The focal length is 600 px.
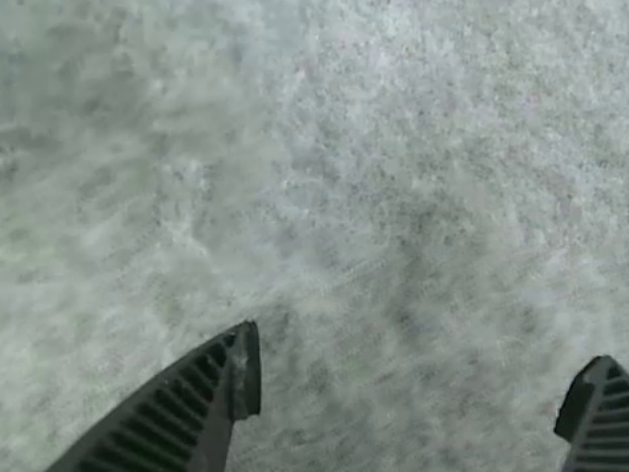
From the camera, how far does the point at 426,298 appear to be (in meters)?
0.165

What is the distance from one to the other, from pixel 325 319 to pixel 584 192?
0.099 meters

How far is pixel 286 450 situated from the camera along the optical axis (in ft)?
0.475

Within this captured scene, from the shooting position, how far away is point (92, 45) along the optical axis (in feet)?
0.453

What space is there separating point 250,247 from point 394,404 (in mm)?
57

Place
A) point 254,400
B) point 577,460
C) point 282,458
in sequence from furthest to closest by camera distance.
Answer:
point 282,458
point 254,400
point 577,460

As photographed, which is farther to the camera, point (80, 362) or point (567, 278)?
point (567, 278)

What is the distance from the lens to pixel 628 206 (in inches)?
7.84

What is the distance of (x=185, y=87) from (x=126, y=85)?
1.4cm

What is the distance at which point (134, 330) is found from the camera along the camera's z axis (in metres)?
0.135

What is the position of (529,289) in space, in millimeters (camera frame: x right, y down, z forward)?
(64, 16, 180)

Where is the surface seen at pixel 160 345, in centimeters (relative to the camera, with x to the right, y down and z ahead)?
(-3.5, 2.5, 13.6)

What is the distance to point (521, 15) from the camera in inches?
7.51

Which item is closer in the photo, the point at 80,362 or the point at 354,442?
the point at 80,362

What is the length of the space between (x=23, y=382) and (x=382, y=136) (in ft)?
0.349

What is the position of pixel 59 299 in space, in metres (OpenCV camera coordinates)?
(-0.055, 0.014, 0.130)

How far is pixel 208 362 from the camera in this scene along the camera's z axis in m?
0.114

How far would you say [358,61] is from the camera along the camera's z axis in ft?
0.543

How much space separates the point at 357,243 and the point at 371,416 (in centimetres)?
4.5

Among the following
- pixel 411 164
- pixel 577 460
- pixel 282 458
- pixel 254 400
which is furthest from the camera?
pixel 411 164

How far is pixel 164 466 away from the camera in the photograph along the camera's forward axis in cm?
8.8

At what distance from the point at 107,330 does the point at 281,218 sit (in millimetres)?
49

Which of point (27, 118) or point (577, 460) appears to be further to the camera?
point (27, 118)
